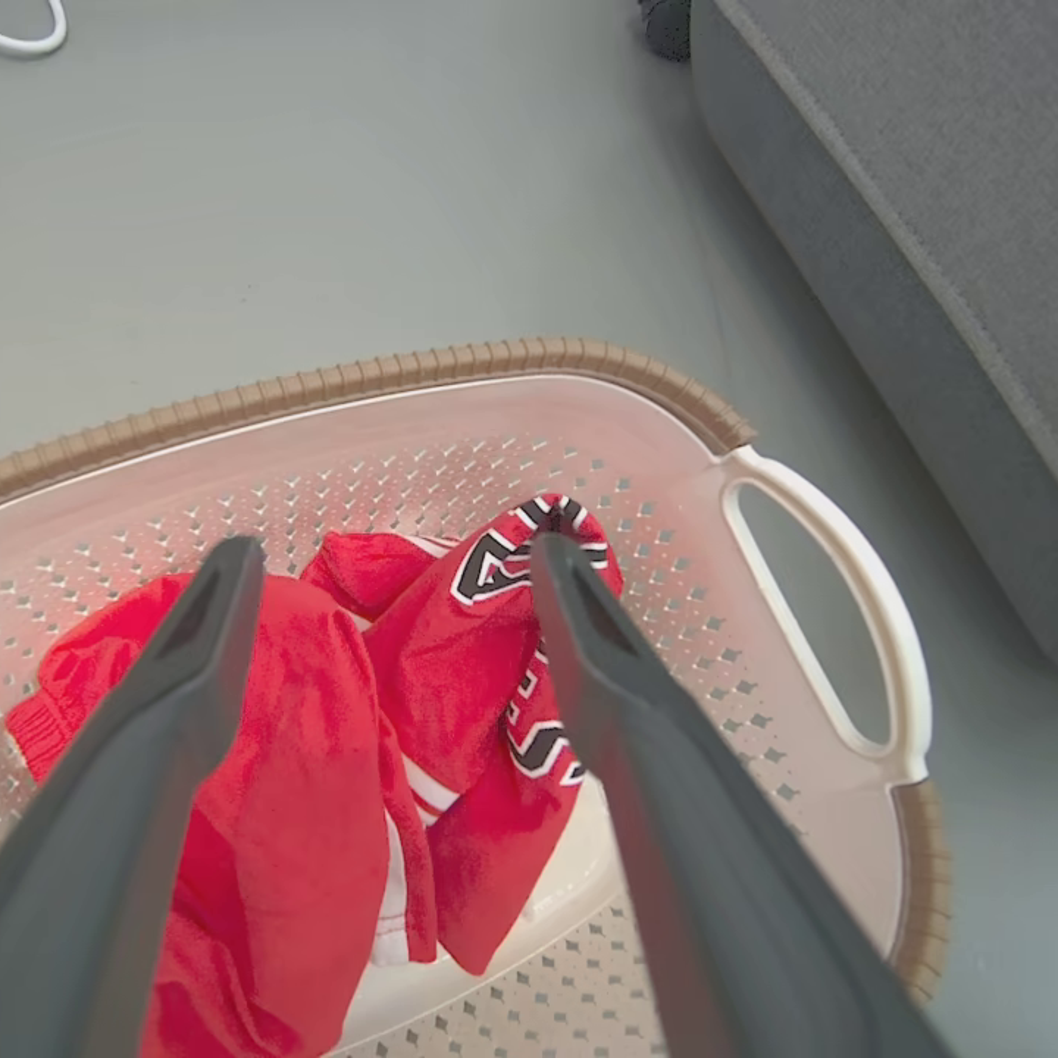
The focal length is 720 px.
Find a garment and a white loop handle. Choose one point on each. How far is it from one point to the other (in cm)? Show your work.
Garment: at (382, 805), depth ≈ 22.0 cm
White loop handle: at (754, 472), depth ≈ 23.4 cm
Gap across the image ≈ 15.9 cm
Depth gap = 23.4 - 22.0 = 1.4 cm
Total distance = √(gap across the image² + depth gap²) = √(15.9² + 1.4²) = 16.0 cm
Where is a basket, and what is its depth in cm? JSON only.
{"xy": [401, 443], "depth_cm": 26.5}
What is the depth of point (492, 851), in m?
0.243
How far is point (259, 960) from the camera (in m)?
0.198
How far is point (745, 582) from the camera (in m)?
0.253
